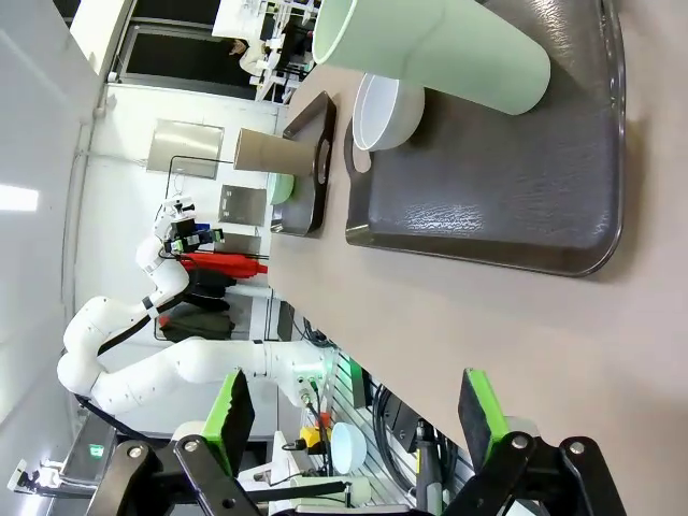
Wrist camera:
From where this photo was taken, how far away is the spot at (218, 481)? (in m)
0.078 m
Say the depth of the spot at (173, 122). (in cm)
386.1 cm
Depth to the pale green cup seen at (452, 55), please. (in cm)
20.9 cm
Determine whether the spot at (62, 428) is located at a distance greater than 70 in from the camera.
yes
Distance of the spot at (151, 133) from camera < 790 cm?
yes
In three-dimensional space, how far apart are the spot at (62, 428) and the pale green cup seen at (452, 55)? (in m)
4.662 m
